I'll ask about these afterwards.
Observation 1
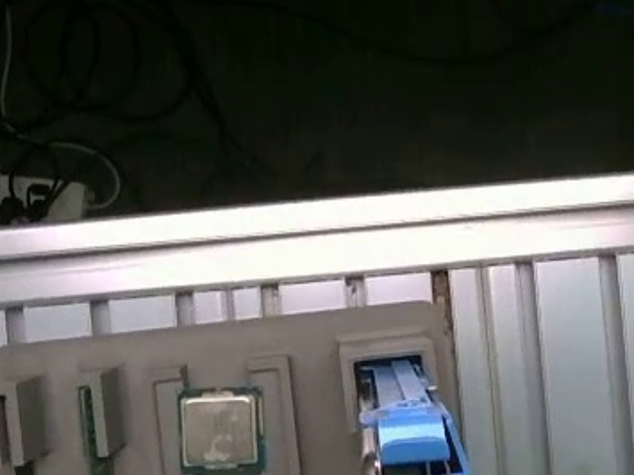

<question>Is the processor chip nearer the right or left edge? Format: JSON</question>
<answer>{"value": "left"}</answer>
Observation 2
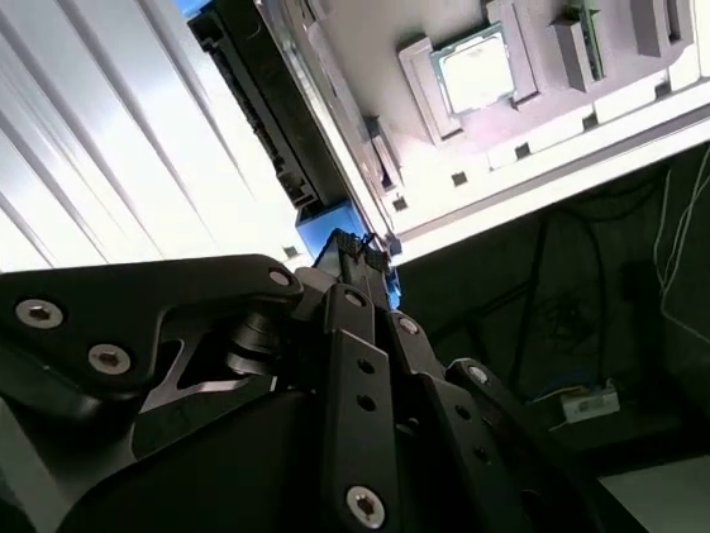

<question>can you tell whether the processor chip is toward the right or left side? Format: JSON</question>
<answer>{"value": "right"}</answer>
